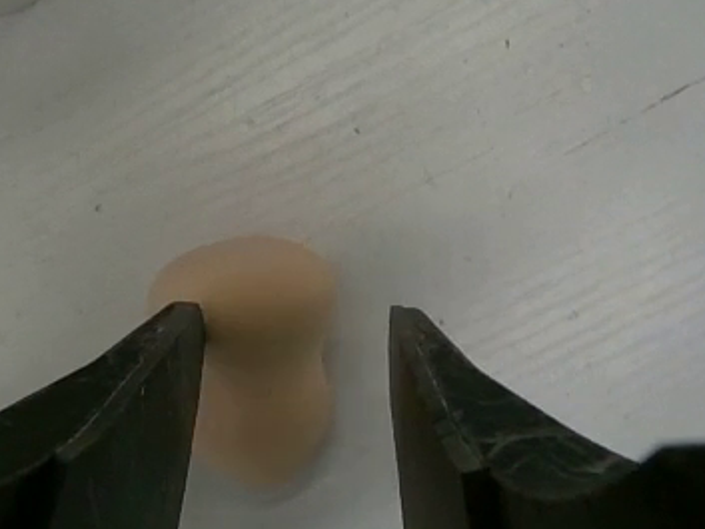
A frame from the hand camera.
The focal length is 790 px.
Relative to the camera, the surface at (698, 430) sits at a depth of 19.3 cm.
The surface at (694, 420) is at a depth of 19.3 cm.
The camera is separated from the surface at (268, 344) by 16.9 cm.
The surface at (248, 228) sits 18.8 cm from the camera.
The surface at (636, 210) is at a depth of 18.9 cm.
